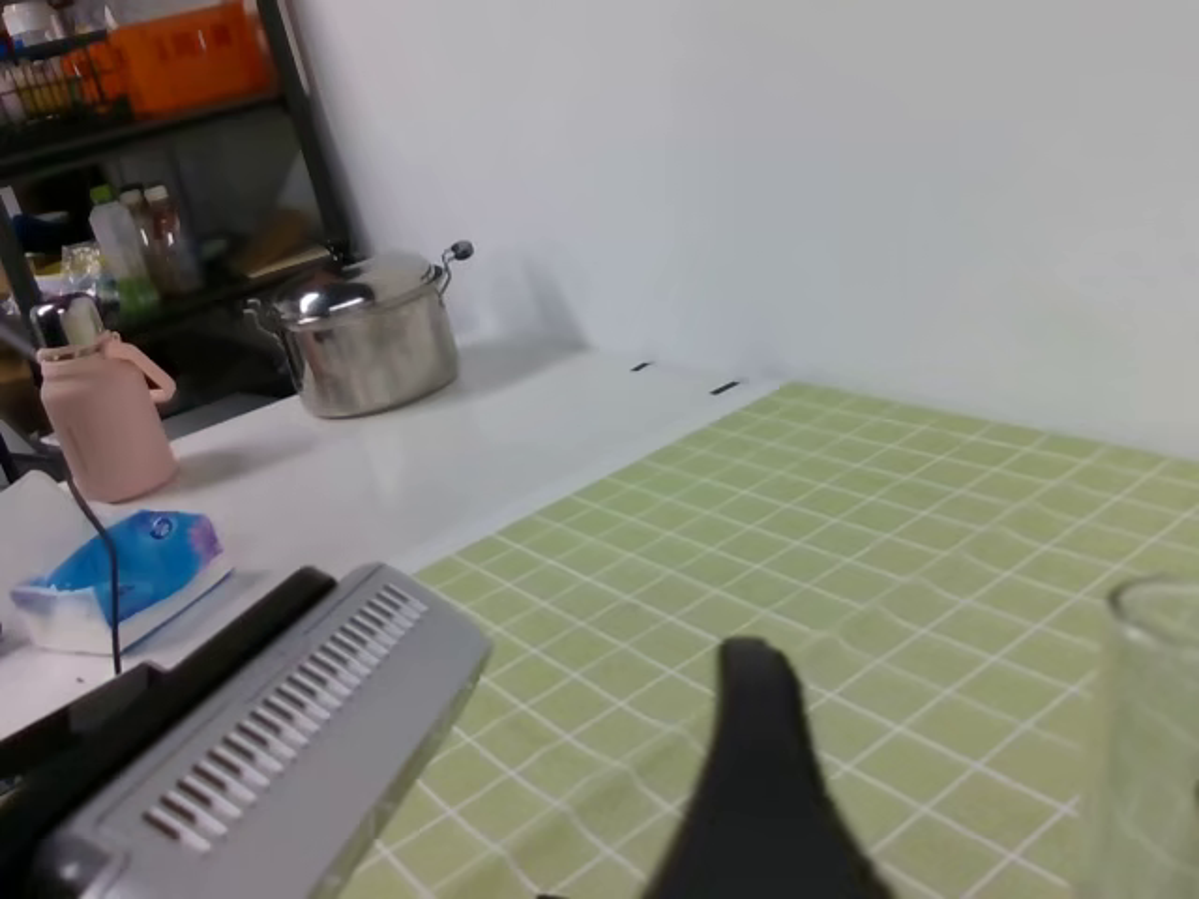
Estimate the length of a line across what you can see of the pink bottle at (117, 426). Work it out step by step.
Real size ≈ 16.9 cm
Opposite edges: (94, 342), (138, 497)
Apparent size = √((138 − 94)² + (497 − 342)²) = 161 px
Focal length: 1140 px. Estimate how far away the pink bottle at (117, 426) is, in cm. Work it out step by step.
Distance = focal length × real size / apparent size = 1140 × 16.9 / 161 = 119.7 cm
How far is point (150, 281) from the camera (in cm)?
187.9
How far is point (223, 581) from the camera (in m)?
0.97
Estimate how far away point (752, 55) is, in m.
1.01
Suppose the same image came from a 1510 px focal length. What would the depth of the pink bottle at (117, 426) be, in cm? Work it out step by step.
Distance = focal length × real size / apparent size = 1510 × 16.9 / 161 = 158.5 cm
